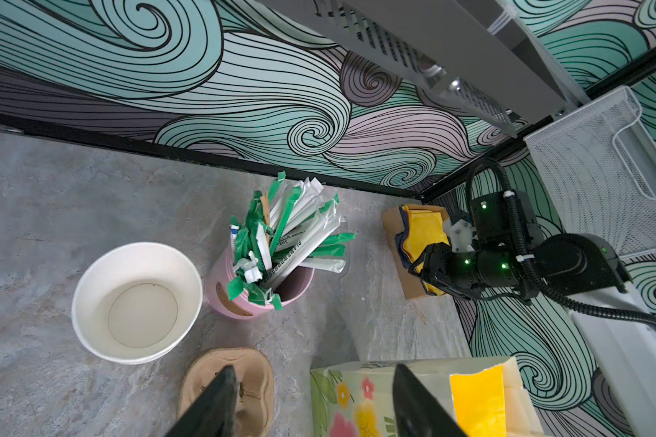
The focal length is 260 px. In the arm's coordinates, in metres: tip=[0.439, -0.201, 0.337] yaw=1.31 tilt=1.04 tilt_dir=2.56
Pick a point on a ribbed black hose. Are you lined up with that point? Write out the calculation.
Ribbed black hose: at (615, 314)
Going straight down, the gripper lands at: (200, 377)
Gap right in the image ≈ 0.354 m
Gap up in the image ≈ 0.051 m
Image right, in the arm's axes = (cos(yaw), sin(yaw)) = (cos(1.31), sin(1.31)) = (0.258, 0.966)
Image up, in the arm's axes = (-sin(yaw), cos(yaw)) = (-0.966, 0.258)
Move = gap right × image right + gap up × image up = 0.354 × (0.258, 0.966) + 0.051 × (-0.966, 0.258) = (0.042, 0.355) m
New position = tip + move = (0.439, -0.201) + (0.042, 0.355) = (0.481, 0.154) m
Distance to move = √(0.042² + 0.355²) = 0.357 m
Lined up (within 0.02 m)? 0.357 ≥ 0.02, so no
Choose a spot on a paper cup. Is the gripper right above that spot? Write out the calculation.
Paper cup: at (137, 301)
Going straight down, the gripper lands at: (200, 377)
Gap right in the image ≈ -0.081 m
Gap up in the image ≈ 0.066 m
Image right, in the arm's axes = (cos(yaw), sin(yaw)) = (cos(1.31), sin(1.31)) = (0.258, 0.966)
Image up, in the arm's axes = (-sin(yaw), cos(yaw)) = (-0.966, 0.258)
Move = gap right × image right + gap up × image up = -0.081 × (0.258, 0.966) + 0.066 × (-0.966, 0.258) = (-0.085, -0.061) m
New position = tip + move = (0.439, -0.201) + (-0.085, -0.061) = (0.354, -0.262) m
Distance to move = √((-0.085)² + (-0.061)²) = 0.105 m
Lined up (within 0.02 m)? 0.105 ≥ 0.02, so no
